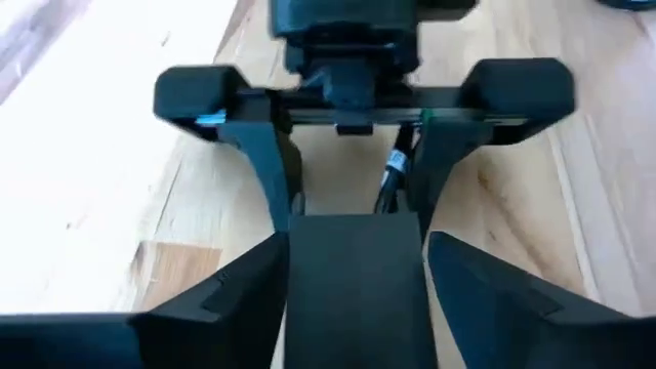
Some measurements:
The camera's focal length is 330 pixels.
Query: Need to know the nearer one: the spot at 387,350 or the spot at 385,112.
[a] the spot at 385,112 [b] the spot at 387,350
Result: [b]
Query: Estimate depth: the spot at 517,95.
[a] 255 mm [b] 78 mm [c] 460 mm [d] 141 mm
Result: [d]
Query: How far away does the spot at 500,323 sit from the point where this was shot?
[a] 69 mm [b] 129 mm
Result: [a]
